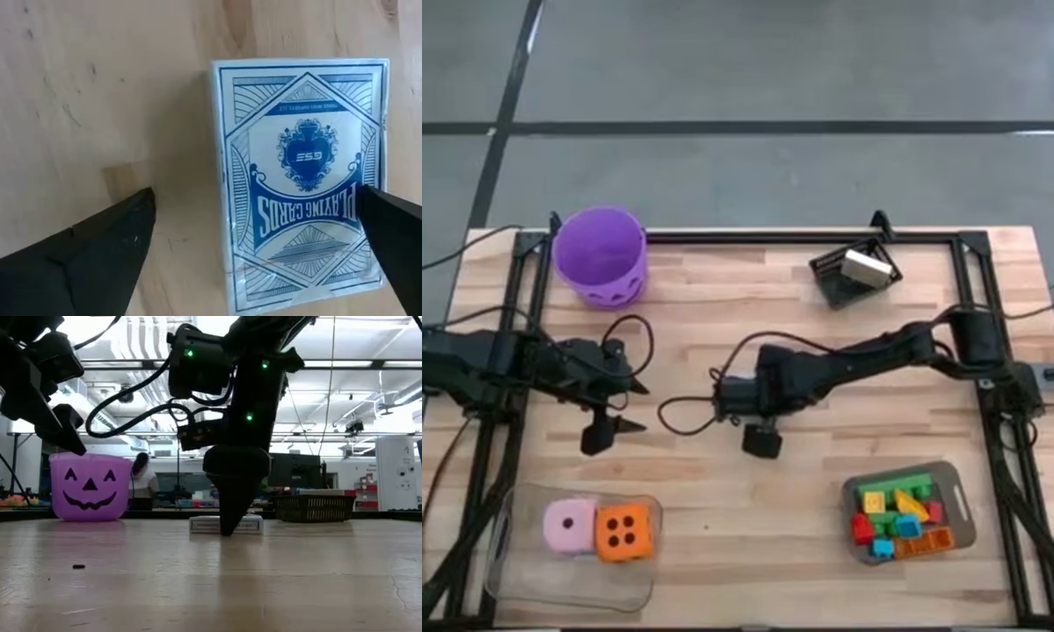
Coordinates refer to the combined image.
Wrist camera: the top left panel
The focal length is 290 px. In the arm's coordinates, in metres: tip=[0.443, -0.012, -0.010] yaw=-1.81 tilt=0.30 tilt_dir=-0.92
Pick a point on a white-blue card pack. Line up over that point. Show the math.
White-blue card pack: at (300, 158)
Where the gripper would land: (264, 204)
Error right in the image: about 0.004 m
Error up in the image: about 0.021 m
Image right, in the arm's axes = (cos(yaw), sin(yaw)) = (cos(-1.81), sin(-1.81)) = (-0.237, -0.972)
Image up, in the arm's axes = (-sin(yaw), cos(yaw)) = (0.972, -0.237)
Move = error right * image right + error up * image up = 0.004 * (-0.237, -0.972) + 0.021 * (0.972, -0.237) = (0.019, -0.009) m
Goal = tip + move = (0.443, -0.012) + (0.019, -0.009) = (0.462, -0.021) m
Distance to move = sqrt(0.019^2 + (-0.009)^2) = 0.021 m
Already lined up (within 0.02 m)? 0.021 >= 0.02, so no
